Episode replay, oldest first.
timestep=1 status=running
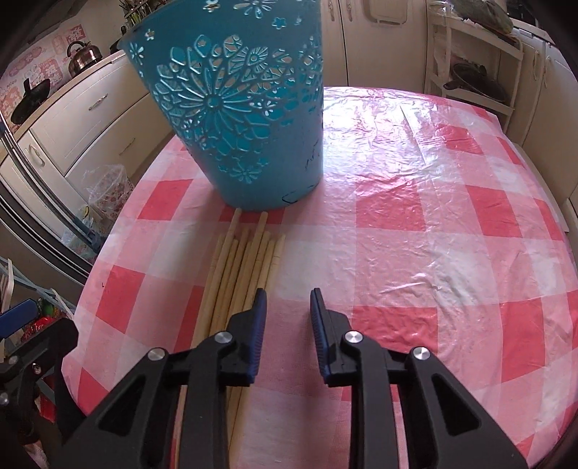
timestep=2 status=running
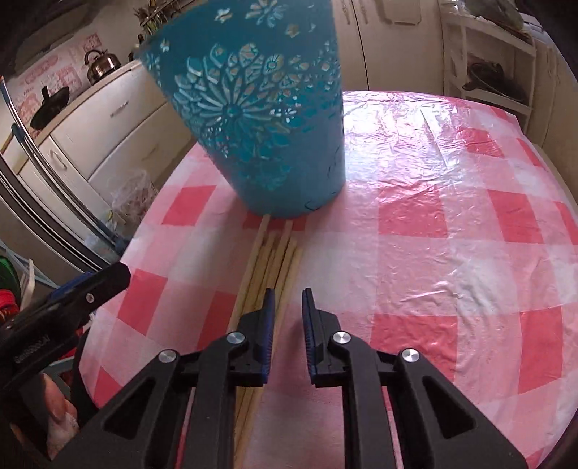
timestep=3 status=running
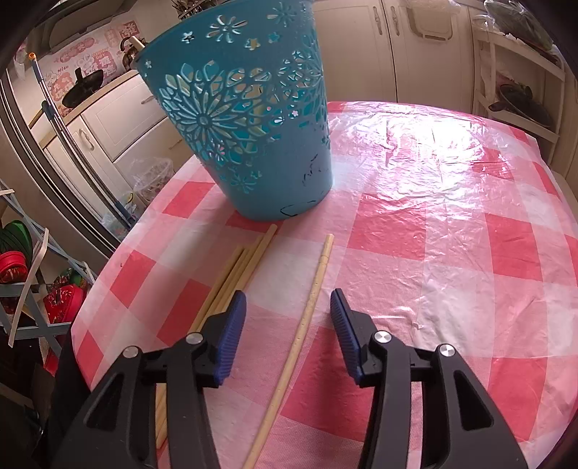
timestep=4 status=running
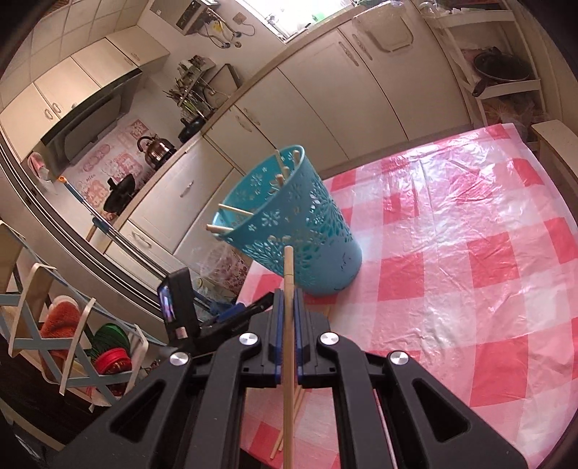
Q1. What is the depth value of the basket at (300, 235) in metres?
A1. 0.206

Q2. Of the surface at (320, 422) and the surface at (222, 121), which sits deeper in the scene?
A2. surface at (222, 121)

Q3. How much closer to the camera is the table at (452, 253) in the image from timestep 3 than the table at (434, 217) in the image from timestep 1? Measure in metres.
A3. 0.024

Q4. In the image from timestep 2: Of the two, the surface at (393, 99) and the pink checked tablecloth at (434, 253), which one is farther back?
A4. surface at (393, 99)

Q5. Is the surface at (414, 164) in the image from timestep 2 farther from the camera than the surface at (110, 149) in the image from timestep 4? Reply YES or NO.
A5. NO

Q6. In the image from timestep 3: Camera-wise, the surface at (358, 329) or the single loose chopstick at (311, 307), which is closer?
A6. surface at (358, 329)

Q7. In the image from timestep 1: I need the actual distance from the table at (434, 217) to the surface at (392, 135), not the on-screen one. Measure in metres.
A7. 0.113

